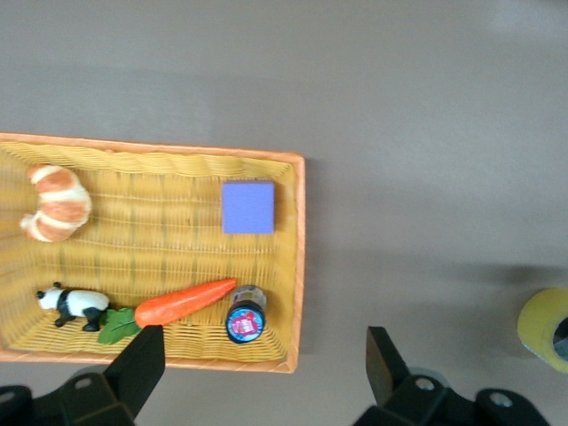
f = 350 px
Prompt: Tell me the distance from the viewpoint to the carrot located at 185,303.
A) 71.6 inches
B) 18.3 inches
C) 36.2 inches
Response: B) 18.3 inches

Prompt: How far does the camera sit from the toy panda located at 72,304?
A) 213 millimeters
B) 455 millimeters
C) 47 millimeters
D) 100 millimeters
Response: B) 455 millimeters

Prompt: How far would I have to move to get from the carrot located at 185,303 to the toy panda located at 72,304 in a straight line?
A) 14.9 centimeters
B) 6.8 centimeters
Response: A) 14.9 centimeters

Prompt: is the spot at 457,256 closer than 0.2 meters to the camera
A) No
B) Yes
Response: A) No

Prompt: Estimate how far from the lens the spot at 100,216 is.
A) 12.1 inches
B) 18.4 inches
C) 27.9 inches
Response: B) 18.4 inches

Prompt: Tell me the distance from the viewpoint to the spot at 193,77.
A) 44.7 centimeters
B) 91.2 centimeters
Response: A) 44.7 centimeters

